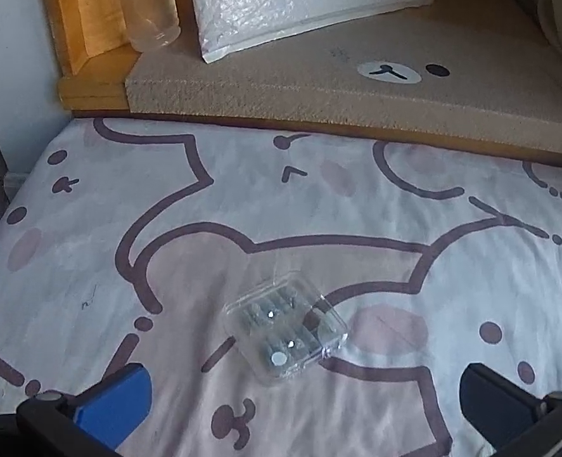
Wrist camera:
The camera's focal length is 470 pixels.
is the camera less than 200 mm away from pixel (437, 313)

no

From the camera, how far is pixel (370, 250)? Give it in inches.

15.6

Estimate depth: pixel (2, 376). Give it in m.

0.303

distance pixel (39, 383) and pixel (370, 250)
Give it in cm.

28.7

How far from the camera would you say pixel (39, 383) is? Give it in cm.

30.3

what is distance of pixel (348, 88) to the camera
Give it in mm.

451

